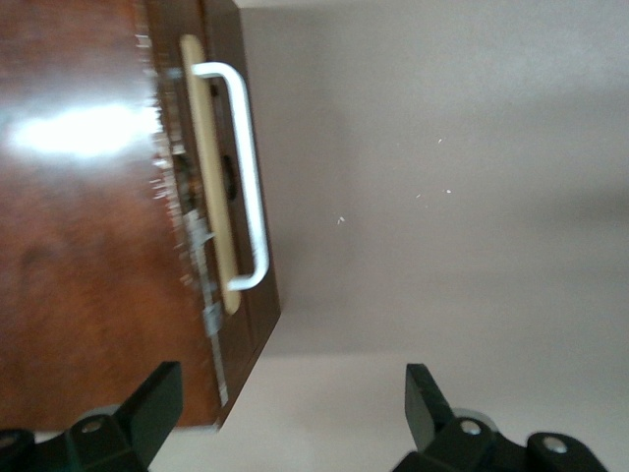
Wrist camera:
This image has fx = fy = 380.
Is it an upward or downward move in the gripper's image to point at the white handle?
up
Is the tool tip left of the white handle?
nope
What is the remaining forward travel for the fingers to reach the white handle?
0.119 metres
